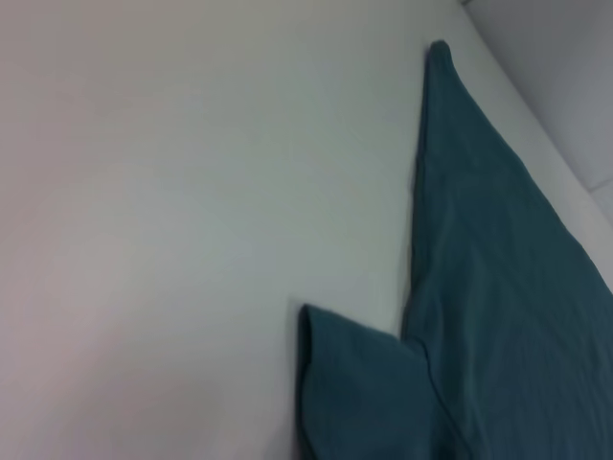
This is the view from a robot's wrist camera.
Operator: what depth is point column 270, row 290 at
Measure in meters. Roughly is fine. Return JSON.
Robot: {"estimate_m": 0.23}
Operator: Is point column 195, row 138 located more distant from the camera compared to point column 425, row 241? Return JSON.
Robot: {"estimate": false}
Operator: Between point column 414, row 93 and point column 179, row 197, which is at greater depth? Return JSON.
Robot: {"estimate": "point column 414, row 93"}
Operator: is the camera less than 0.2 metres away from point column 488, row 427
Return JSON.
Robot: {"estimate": false}
